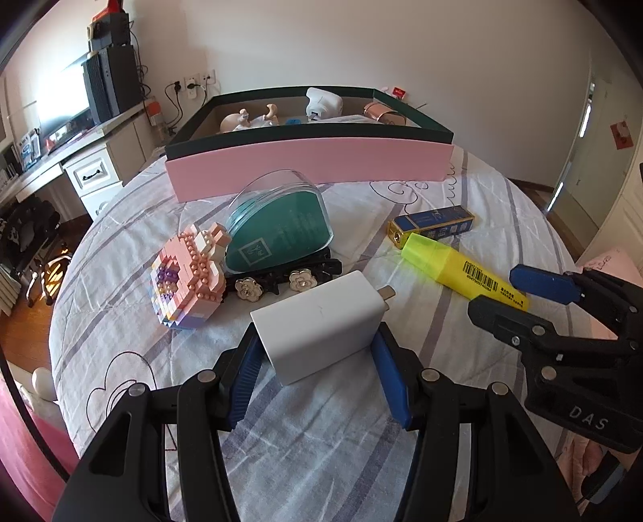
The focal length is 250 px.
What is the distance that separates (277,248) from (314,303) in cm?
5.9

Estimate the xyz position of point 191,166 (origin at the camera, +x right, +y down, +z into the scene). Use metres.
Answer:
(-0.109, -0.085, 0.184)

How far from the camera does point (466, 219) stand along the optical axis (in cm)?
17.4

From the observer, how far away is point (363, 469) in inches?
3.08

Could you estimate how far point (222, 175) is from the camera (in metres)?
0.198

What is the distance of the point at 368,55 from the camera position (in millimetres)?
968

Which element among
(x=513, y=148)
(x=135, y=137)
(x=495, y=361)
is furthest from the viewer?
(x=513, y=148)

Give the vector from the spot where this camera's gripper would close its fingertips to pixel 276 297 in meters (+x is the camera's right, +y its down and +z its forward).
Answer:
(-0.022, -0.016, 0.009)

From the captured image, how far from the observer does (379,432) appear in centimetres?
9.0

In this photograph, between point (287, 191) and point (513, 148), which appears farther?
point (513, 148)

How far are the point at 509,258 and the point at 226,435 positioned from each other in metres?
0.232

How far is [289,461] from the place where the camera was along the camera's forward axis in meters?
0.081

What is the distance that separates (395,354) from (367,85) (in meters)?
1.483

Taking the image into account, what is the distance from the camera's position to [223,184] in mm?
205

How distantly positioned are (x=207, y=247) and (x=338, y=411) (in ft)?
0.329

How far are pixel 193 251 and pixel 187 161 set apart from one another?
0.117 m

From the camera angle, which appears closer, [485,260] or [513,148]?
[485,260]

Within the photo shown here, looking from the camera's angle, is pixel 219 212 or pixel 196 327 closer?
pixel 196 327

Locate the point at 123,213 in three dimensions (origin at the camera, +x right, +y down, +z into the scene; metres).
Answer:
(-0.198, -0.052, 0.195)

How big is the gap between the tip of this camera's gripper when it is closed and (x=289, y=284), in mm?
31

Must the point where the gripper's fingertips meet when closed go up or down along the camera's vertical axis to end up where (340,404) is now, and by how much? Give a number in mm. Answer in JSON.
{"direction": "down", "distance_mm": 29}

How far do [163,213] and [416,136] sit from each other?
0.810 feet

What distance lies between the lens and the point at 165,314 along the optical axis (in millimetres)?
109

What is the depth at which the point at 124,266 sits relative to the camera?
5.90 inches

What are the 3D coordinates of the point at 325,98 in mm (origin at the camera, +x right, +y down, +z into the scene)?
(14, -246, 307)

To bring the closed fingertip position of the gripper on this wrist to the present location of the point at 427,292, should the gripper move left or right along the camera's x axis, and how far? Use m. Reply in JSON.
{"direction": "right", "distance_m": 0.070}

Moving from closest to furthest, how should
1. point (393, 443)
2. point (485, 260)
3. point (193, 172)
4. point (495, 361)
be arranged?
1. point (393, 443)
2. point (495, 361)
3. point (485, 260)
4. point (193, 172)
